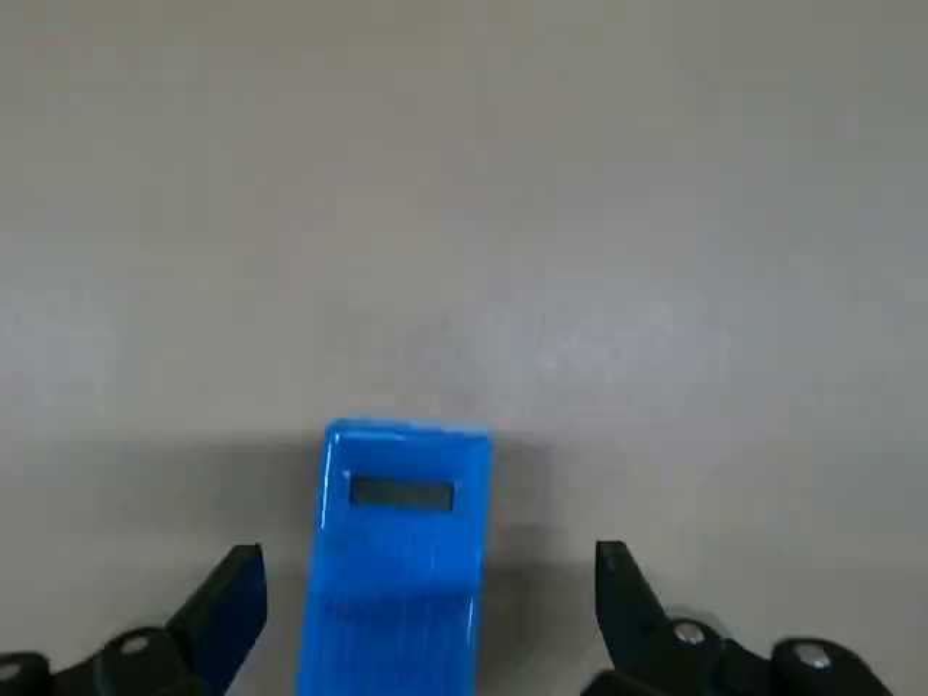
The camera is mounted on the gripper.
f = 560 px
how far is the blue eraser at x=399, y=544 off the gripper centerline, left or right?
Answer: left 1.0 centimetres
